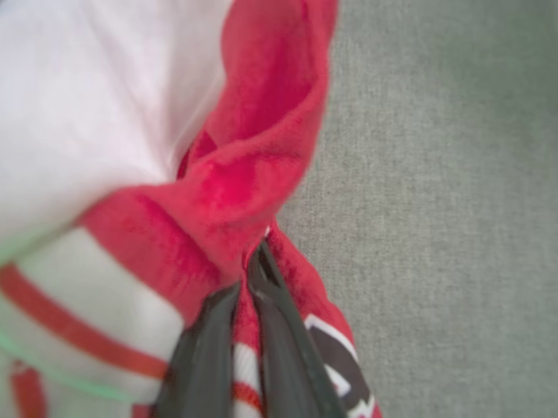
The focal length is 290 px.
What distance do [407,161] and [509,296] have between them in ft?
0.257

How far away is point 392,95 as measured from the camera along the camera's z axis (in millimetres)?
136

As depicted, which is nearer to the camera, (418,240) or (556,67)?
(418,240)

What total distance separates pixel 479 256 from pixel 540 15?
0.162 meters

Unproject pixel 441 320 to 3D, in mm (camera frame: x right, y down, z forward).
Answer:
(66, 45, 125)

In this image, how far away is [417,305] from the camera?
0.401 feet

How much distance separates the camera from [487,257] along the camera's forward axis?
139mm

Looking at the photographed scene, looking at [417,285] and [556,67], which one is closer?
[417,285]

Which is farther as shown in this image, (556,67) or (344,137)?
(556,67)

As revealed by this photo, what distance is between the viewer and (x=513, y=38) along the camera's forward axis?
6.64 inches

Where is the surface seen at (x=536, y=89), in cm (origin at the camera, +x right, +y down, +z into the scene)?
(14.4, -6.8, 16.9)

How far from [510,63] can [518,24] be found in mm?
31

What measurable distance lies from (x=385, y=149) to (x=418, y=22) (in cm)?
7.5

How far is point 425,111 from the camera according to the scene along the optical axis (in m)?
0.141

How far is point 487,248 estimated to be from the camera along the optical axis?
140 mm

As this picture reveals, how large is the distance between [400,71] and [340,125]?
4.5 cm

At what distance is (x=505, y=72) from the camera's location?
0.535 ft

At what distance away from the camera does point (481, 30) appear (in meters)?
0.162

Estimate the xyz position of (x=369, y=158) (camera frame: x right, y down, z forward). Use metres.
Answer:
(0.038, -0.022, 0.127)

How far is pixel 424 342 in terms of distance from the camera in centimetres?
12.1

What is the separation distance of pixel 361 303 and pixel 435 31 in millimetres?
141
